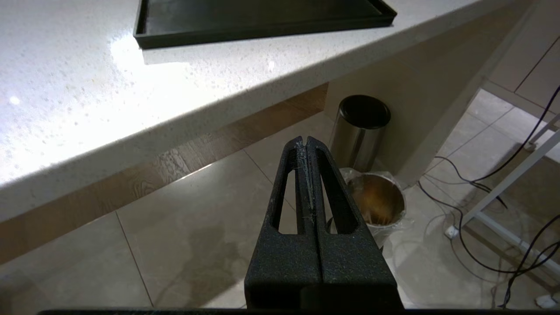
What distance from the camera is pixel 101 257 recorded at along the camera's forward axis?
1.029 metres

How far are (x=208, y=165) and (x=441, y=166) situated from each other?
3.624 feet

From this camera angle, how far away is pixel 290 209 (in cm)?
118.4

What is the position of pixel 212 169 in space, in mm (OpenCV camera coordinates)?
(-313, 25, 1312)

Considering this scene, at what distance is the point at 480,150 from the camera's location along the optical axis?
56.21 inches

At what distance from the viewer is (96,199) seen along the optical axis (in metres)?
1.186

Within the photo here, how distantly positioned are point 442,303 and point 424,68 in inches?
31.96

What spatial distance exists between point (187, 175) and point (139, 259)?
40.0cm

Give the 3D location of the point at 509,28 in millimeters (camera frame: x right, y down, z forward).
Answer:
(596, -353, 731)

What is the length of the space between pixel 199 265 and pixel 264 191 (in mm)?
399

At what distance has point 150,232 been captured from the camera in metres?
1.097

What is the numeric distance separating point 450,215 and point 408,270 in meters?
0.335

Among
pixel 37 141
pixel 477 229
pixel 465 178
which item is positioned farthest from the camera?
pixel 465 178

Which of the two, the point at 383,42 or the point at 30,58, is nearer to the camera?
the point at 30,58

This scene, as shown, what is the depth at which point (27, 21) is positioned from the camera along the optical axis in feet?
1.226

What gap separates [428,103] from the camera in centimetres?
102.1

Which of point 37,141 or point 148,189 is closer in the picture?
point 37,141

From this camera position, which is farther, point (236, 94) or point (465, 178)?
point (465, 178)

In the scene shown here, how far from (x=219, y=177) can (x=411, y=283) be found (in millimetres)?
871

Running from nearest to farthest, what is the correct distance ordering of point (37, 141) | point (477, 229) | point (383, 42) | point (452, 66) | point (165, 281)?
point (37, 141) < point (383, 42) < point (452, 66) < point (165, 281) < point (477, 229)

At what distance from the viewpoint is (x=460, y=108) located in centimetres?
93.3

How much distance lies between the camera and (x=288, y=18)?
1.333ft

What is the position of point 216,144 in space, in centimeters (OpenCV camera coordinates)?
(-31.6, -9.5, 141.7)
